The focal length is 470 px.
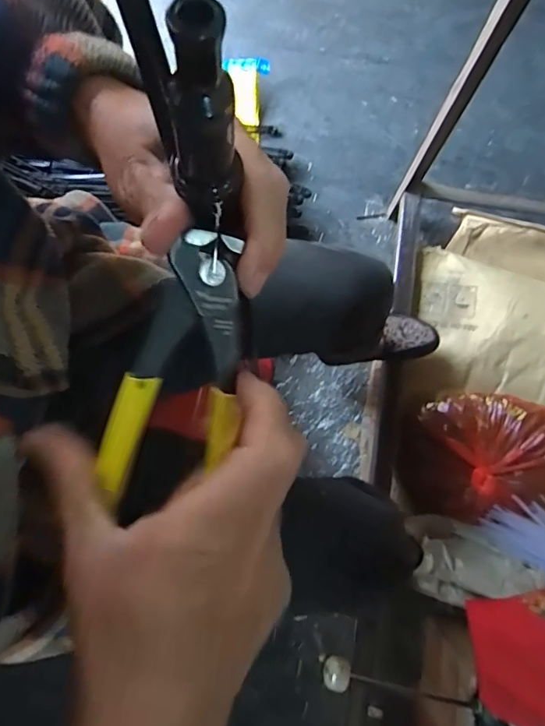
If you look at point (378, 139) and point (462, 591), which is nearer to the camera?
point (462, 591)

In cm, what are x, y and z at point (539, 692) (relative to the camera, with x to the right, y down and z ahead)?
(28.1, 34.5, 52.4)

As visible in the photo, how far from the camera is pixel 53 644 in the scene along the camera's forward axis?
16.23 inches

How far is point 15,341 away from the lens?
247 millimetres

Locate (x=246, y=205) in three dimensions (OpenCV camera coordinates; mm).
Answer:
(-9, -56, 162)

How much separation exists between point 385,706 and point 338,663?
0.409m

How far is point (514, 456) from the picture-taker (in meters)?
0.860

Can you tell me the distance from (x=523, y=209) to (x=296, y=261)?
736 millimetres

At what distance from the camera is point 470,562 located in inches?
38.91

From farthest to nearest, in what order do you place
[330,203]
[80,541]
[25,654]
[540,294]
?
[330,203]
[540,294]
[25,654]
[80,541]

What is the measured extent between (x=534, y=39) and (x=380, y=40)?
0.399m

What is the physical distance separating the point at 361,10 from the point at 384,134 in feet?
1.239

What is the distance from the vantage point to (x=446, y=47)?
1202mm

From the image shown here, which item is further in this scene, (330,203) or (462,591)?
(330,203)

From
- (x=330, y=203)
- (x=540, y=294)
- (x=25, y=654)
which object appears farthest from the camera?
(x=330, y=203)

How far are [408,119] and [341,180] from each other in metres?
0.246

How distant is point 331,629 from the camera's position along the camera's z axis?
96.6 cm

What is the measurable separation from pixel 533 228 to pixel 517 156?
0.221 meters

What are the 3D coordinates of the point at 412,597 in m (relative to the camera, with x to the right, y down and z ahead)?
(0.298, 0.496, 1.045)

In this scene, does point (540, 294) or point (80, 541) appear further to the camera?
point (540, 294)

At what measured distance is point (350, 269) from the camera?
486mm

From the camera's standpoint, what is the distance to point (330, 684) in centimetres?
67.0

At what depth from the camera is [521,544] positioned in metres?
0.734
